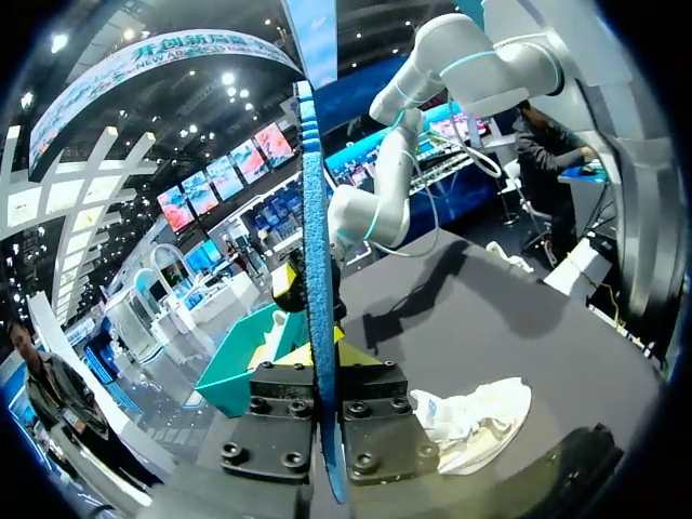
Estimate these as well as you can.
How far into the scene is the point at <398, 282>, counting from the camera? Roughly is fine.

Roughly 0.74 m from the viewpoint.

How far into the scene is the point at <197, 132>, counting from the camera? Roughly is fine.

Roughly 4.83 m from the viewpoint.

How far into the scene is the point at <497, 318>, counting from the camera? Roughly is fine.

Roughly 0.38 m from the viewpoint.

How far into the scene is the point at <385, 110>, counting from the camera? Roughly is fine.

Roughly 0.52 m from the viewpoint.

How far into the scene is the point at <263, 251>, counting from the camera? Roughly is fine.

Roughly 6.38 m from the viewpoint.

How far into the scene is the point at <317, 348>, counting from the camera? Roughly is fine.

Roughly 0.07 m from the viewpoint.

